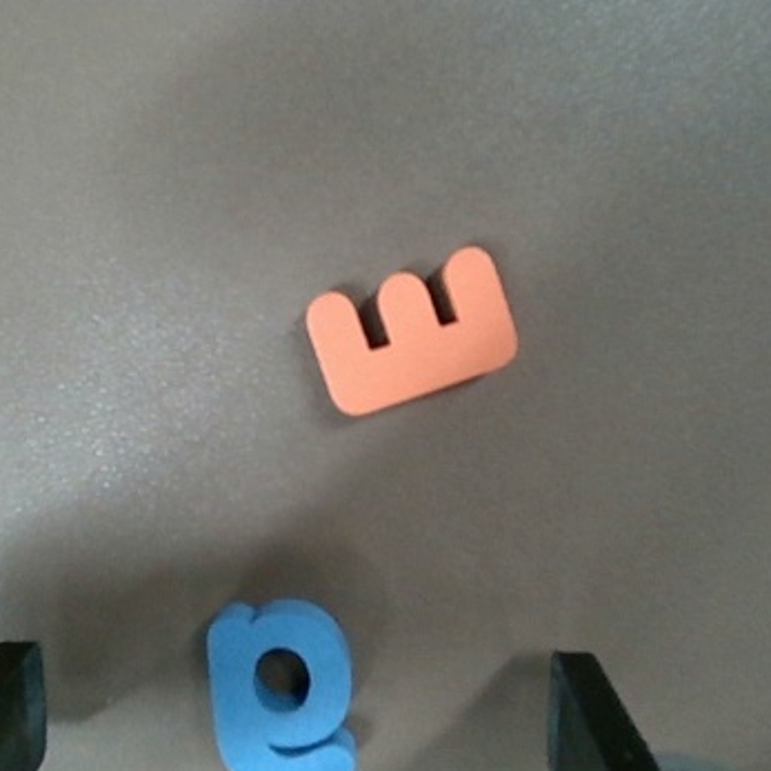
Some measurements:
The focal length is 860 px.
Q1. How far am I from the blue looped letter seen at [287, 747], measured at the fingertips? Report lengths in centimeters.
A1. That's about 1.5cm.

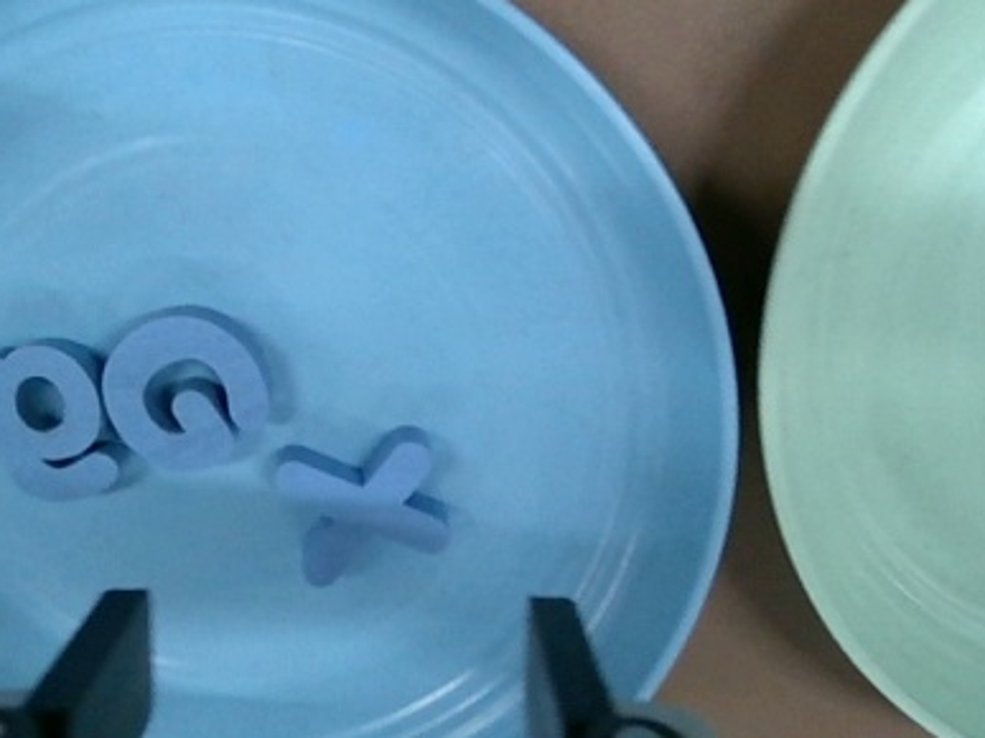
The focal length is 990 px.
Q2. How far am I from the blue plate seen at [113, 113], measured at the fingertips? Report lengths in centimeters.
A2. That's about 10.8cm.

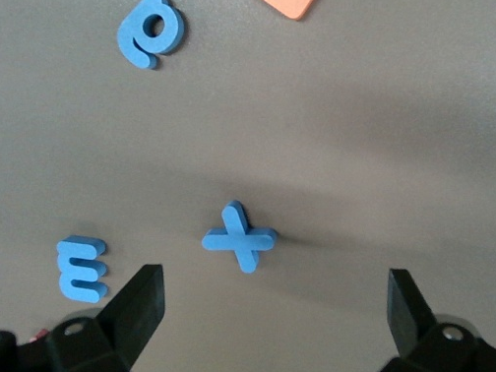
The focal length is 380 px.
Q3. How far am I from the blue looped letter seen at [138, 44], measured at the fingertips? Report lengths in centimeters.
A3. That's about 13.1cm.

